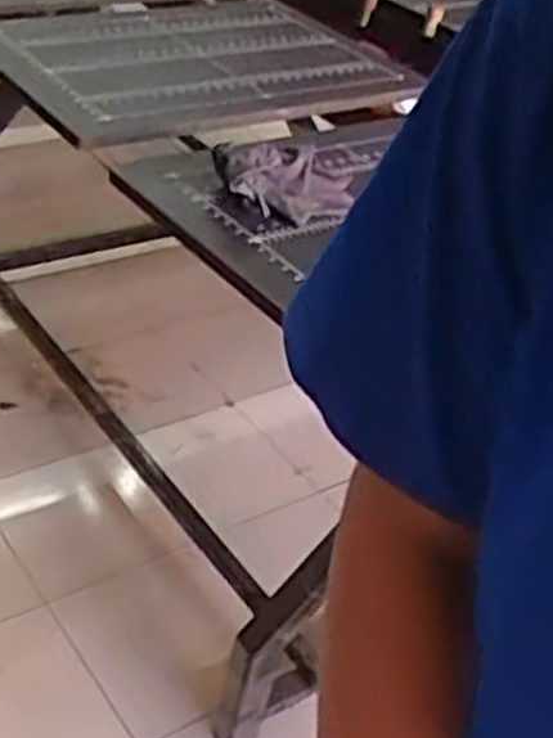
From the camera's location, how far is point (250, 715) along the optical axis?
1526mm

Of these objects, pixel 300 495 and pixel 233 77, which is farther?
pixel 300 495

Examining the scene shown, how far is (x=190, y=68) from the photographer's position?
1452 millimetres

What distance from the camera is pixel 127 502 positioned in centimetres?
208.1

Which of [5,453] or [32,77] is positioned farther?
[5,453]

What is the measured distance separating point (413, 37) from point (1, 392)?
1.185m

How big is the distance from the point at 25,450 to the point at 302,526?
0.652 metres

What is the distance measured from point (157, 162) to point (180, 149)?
0.169 feet

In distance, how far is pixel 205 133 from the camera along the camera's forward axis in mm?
1288

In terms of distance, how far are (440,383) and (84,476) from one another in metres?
1.812

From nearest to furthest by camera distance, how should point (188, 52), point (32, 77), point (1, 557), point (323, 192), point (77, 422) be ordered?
point (323, 192) → point (32, 77) → point (188, 52) → point (1, 557) → point (77, 422)

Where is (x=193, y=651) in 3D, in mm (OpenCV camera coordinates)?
(-144, 484, 1685)

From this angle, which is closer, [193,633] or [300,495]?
[193,633]

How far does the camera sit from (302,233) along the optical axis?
105.7 cm

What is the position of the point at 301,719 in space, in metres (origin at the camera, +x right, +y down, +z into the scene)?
(0.037, 0.560, 1.590)

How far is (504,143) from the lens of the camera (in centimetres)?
28.9

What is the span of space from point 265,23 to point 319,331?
1.386 m

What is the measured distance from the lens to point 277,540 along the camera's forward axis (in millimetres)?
2045

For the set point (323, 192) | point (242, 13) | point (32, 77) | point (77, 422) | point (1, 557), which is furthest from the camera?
point (77, 422)

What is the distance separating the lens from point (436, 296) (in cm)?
34.3

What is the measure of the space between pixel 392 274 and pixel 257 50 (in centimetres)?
131.2

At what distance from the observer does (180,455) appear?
2.174 meters

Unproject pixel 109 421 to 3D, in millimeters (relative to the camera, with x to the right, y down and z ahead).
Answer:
(-352, 109, 2039)
